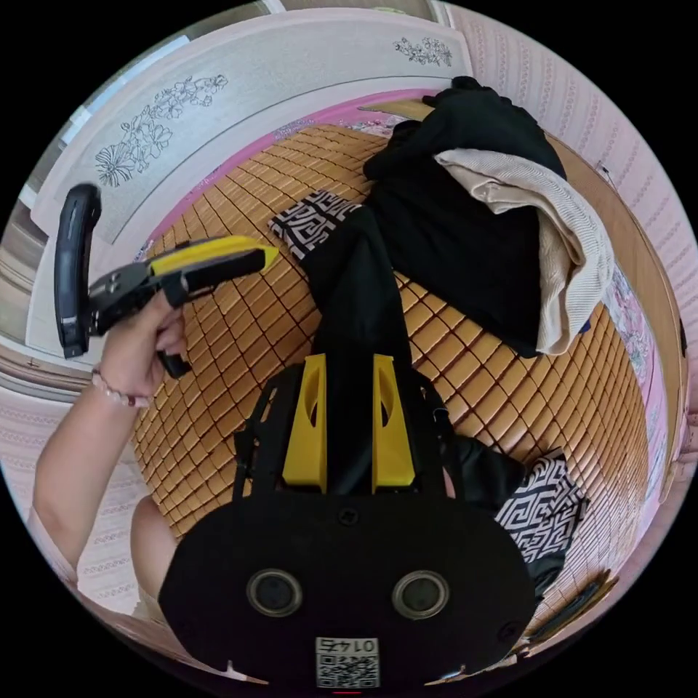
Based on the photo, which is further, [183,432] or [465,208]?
[183,432]

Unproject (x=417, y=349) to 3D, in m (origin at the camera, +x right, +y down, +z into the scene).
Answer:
(0.068, -0.006, 0.199)

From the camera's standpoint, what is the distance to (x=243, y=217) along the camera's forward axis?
28.9 centimetres

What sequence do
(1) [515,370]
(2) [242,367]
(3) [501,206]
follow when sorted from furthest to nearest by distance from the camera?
(2) [242,367], (1) [515,370], (3) [501,206]

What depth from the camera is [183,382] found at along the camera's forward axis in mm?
236

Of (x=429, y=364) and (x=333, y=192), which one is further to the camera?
(x=333, y=192)

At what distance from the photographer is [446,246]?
190mm

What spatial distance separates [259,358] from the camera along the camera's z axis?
8.85 inches

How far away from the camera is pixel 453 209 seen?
17.4cm

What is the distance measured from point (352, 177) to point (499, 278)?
28.8 cm

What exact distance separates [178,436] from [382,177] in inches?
18.61

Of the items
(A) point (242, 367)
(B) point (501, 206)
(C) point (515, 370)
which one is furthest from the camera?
(A) point (242, 367)

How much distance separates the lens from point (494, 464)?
0.15 metres

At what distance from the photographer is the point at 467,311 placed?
0.639ft

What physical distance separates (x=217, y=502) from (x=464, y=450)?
304 millimetres

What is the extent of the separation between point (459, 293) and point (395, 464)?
19.6 cm

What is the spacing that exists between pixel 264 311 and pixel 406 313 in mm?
170

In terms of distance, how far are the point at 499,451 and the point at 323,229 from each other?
342mm

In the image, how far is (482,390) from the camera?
182 millimetres

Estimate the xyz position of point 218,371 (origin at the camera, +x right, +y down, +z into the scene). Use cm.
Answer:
(-16.9, 2.0, 23.0)

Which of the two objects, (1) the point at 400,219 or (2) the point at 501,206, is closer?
(2) the point at 501,206

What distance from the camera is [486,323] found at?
0.19 metres

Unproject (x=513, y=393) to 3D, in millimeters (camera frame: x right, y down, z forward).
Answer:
(176, 41, 175)
